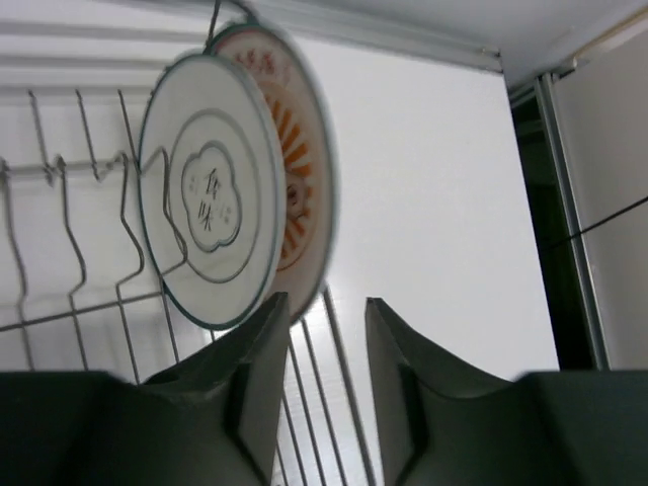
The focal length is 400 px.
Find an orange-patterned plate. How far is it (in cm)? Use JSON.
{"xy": [250, 45], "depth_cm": 24.1}
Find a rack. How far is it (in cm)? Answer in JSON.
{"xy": [86, 306], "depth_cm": 30.2}
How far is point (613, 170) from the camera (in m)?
0.66
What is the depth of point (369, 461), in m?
0.39
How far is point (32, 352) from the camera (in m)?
0.28
